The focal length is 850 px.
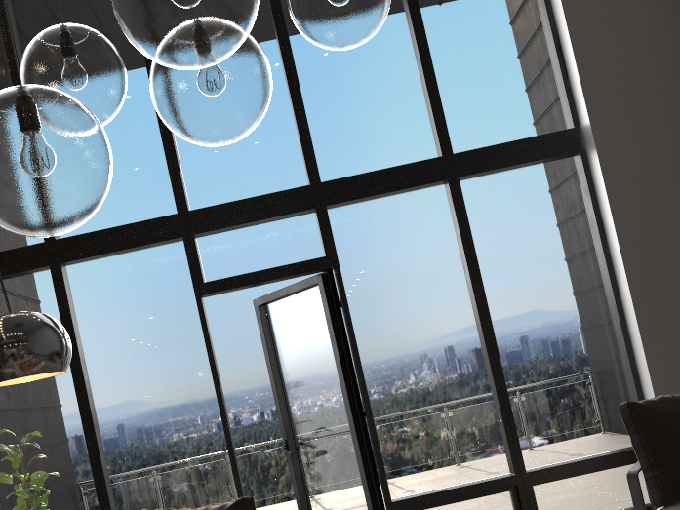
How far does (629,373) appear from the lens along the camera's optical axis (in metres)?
5.43

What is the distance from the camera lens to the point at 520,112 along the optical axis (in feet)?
18.8

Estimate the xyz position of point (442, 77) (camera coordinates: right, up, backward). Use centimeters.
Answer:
(66, 114, -574)

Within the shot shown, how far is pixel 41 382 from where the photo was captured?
208 inches

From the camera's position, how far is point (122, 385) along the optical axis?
209 inches

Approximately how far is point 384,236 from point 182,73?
401 centimetres

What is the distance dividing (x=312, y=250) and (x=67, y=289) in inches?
62.0

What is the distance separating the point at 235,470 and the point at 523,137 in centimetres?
281

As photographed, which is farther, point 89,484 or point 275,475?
point 275,475

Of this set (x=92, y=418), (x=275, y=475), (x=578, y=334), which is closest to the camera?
(x=92, y=418)

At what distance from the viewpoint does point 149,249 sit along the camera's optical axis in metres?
5.46

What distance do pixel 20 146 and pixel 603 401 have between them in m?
4.84

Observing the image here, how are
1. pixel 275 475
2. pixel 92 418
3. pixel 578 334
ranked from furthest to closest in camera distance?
1. pixel 275 475
2. pixel 578 334
3. pixel 92 418

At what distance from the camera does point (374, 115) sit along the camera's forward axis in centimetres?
567

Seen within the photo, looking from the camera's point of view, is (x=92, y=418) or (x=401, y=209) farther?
(x=401, y=209)

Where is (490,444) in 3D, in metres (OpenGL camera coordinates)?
(0.95, -1.20, -5.38)

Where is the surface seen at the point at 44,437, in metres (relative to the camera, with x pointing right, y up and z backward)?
(-1.87, -1.15, -5.24)

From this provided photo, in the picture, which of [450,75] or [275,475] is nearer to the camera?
[450,75]

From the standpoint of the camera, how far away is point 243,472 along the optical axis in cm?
972

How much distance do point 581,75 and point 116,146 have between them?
9.68 feet

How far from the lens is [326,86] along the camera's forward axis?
568cm

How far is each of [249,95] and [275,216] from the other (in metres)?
3.80

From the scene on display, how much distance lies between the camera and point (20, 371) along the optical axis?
2.54 metres
